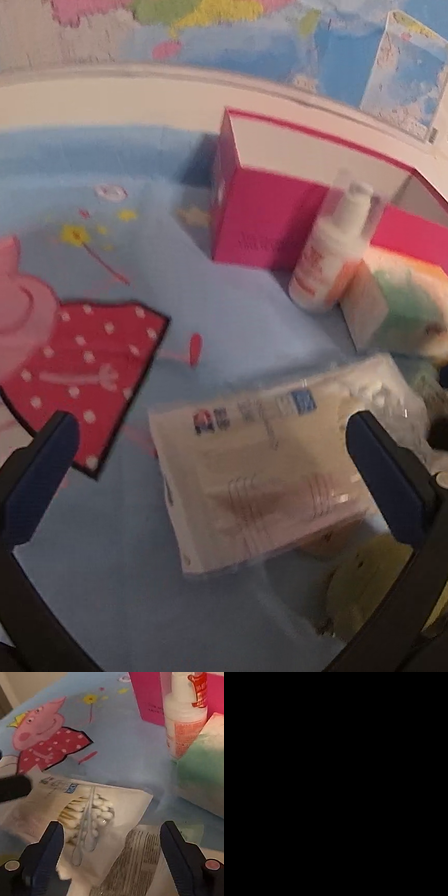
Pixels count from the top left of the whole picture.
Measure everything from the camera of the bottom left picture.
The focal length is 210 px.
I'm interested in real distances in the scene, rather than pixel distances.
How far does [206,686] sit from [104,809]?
151 millimetres

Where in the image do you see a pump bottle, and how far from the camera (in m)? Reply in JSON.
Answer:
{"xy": [185, 711], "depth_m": 0.168}

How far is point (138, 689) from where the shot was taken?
242 millimetres

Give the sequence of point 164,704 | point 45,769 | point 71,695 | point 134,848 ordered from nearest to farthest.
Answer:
point 134,848
point 164,704
point 45,769
point 71,695

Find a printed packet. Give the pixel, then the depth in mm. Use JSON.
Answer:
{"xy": [131, 865], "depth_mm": 130}

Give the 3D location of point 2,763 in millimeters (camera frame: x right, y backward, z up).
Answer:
(-182, -306, 32)

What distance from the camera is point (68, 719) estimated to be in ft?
1.10

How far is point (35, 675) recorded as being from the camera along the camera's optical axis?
86.9cm

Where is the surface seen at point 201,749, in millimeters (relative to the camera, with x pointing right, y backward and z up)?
(72, -154, 27)

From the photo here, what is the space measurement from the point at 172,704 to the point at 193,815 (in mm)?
104

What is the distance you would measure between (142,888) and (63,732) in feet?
0.86

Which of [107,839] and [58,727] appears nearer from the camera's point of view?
[107,839]

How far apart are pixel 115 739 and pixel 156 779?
90mm

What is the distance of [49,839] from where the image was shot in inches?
3.71

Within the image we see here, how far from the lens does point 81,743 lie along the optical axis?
283 millimetres

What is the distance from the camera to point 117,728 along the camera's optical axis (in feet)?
0.94

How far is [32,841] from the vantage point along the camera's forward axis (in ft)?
0.54

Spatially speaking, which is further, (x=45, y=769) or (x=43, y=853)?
(x=45, y=769)

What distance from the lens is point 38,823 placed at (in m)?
0.17
